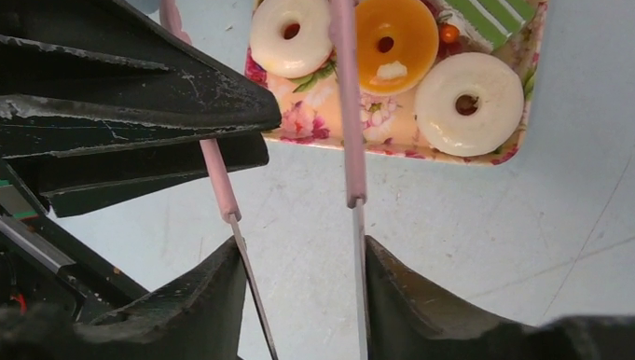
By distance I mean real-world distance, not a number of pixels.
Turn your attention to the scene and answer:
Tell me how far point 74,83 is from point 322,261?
0.248 metres

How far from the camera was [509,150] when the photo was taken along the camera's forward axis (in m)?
0.281

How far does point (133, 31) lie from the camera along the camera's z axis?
12.7 cm

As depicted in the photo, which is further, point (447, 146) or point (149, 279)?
point (149, 279)

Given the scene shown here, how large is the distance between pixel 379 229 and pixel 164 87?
0.228 metres

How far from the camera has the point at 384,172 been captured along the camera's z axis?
0.316m

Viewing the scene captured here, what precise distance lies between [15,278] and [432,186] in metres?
0.413

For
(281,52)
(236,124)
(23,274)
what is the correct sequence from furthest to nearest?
1. (23,274)
2. (281,52)
3. (236,124)

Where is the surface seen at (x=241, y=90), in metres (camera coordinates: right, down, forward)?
(-0.024, -0.028, 0.127)

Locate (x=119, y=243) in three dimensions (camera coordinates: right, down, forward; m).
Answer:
(-0.190, 0.061, 0.375)

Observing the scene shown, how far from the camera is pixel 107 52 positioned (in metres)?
0.117

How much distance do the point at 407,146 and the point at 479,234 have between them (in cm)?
8.3

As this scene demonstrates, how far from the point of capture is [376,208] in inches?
12.47

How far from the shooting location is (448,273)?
302mm

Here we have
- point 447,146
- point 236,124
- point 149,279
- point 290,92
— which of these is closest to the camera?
point 236,124

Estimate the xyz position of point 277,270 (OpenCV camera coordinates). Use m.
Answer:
(-0.034, 0.076, 0.335)

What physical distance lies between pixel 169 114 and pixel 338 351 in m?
0.267

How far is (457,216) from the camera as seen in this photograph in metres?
0.302

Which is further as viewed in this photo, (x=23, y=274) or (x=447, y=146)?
(x=23, y=274)

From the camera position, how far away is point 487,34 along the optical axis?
0.894 feet

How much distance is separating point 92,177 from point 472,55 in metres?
0.242

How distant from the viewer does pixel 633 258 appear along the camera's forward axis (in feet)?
0.898

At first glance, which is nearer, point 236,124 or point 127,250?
point 236,124
